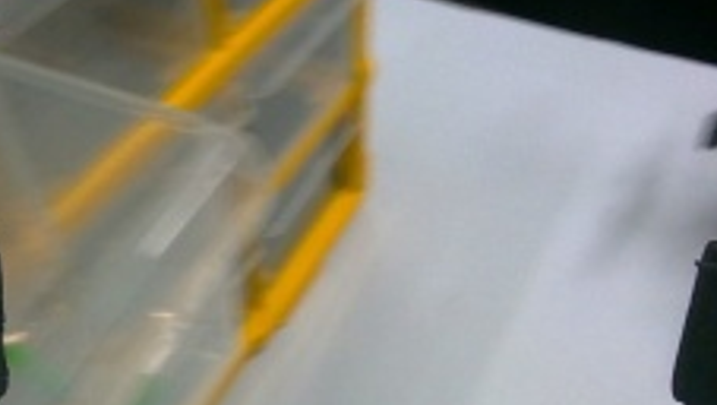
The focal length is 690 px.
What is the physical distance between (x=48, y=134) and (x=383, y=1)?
606mm

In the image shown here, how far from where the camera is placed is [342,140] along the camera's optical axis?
0.44 m

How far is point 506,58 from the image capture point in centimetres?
66.2

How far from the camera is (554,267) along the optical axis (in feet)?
1.62

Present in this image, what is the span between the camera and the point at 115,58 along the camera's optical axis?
0.24 meters

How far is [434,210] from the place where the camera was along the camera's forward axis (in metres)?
0.53

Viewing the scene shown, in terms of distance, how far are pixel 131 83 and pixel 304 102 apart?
142mm

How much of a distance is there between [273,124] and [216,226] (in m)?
0.22

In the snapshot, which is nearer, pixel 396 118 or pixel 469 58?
pixel 396 118

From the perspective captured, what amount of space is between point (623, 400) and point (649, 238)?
136 millimetres

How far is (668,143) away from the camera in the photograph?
58.5 cm

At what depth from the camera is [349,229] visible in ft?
1.67

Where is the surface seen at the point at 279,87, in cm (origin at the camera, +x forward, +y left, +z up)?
(31.8, 3.7, 5.3)

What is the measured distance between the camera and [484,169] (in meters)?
0.56

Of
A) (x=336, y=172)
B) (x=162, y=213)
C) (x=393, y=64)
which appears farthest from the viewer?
(x=393, y=64)

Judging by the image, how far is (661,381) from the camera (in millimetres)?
435

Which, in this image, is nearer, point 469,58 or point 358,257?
point 358,257

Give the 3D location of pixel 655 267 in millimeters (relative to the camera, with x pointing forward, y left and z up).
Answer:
(496, -201, -45)

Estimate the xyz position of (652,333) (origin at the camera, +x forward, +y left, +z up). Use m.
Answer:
(0.459, -0.186, -0.084)

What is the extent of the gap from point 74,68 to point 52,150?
6.6 centimetres

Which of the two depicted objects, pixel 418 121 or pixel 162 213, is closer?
pixel 162 213

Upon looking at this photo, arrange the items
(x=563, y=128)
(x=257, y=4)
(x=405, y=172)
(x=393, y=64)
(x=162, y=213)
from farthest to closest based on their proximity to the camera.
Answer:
(x=393, y=64), (x=563, y=128), (x=405, y=172), (x=257, y=4), (x=162, y=213)

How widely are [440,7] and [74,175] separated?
60.5 cm
